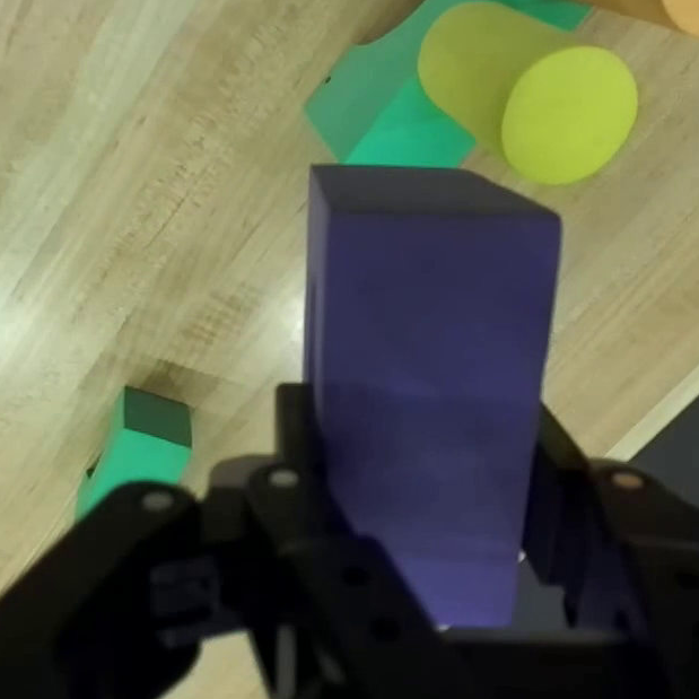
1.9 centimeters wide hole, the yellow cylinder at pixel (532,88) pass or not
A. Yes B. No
B

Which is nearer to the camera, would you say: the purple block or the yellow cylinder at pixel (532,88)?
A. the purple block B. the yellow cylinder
A

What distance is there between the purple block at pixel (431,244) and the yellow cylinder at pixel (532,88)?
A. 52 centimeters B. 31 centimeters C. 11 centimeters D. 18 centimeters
C

